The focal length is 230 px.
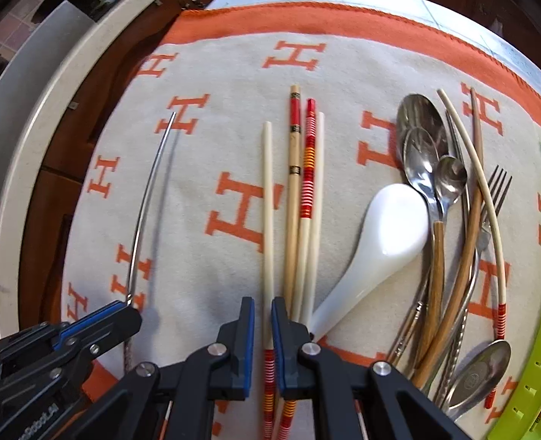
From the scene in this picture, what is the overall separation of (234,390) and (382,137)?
0.153 meters

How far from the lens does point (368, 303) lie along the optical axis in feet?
0.371

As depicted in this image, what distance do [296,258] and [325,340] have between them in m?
0.049

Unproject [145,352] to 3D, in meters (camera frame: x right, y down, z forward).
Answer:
(-0.096, 0.100, 0.138)

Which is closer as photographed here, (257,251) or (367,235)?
(367,235)

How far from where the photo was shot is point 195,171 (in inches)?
6.21

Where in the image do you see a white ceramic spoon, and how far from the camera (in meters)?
(383, 228), 0.105 meters

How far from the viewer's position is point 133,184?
0.173 meters

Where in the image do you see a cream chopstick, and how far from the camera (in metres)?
[267, 209], 0.138 metres

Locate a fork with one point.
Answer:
(495, 194)

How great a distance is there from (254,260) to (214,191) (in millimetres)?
53

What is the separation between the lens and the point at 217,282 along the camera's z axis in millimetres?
136

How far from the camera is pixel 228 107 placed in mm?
164

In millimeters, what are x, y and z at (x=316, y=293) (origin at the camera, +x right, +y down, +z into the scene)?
(26, 40, 121)

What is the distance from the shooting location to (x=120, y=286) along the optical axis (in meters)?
0.156

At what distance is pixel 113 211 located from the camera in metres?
0.174

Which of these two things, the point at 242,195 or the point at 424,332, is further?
the point at 242,195

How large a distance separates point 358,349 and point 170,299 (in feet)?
0.409

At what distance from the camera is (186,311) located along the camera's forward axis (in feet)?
0.450

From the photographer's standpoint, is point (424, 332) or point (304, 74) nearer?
point (424, 332)

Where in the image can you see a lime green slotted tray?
[535, 381]
